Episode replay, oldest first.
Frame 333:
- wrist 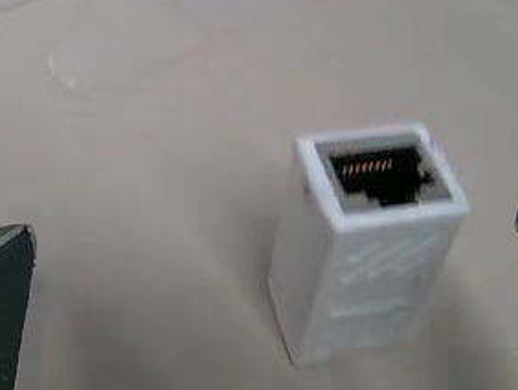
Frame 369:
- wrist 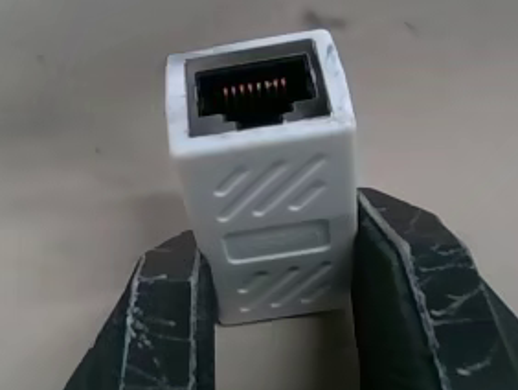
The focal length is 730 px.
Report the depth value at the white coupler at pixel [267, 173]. 8.2 cm.
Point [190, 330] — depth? 7.2 cm.
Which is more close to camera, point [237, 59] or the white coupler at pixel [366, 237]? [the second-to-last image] The white coupler at pixel [366, 237].
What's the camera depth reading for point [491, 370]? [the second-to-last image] 11.6 cm.
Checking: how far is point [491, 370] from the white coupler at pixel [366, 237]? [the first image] 3.8 cm.
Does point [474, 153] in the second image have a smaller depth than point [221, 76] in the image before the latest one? Yes.
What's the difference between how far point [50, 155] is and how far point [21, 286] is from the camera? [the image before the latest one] 4.9 cm.
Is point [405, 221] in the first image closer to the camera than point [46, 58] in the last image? Yes.
